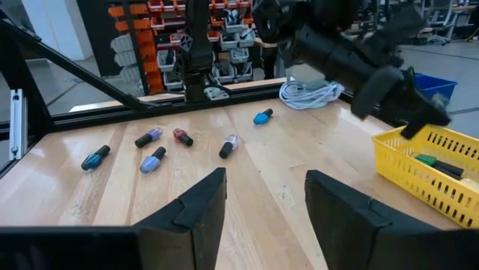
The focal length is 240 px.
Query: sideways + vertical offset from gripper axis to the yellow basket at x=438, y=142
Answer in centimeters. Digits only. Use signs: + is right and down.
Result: (28.3, 7.8)
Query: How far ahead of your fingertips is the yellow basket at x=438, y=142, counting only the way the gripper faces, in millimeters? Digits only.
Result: 237
